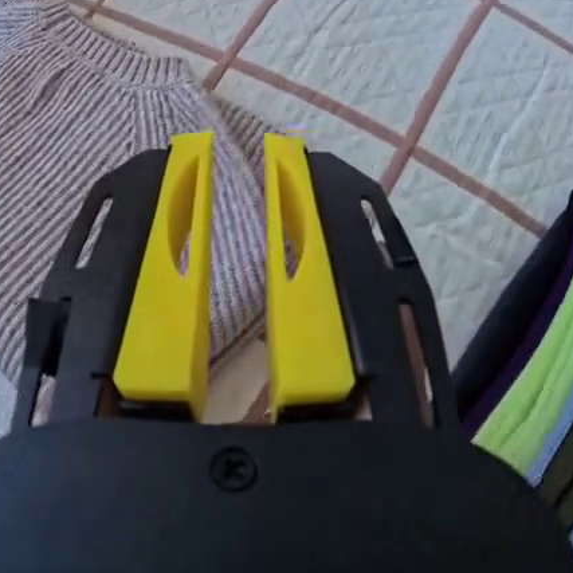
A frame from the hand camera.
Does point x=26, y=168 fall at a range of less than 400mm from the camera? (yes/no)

Yes

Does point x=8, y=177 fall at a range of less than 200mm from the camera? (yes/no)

No

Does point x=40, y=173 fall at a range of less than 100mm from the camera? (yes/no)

No

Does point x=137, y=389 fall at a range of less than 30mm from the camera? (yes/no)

No

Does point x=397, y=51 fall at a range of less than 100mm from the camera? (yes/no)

No

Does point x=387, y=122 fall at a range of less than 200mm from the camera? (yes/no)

No

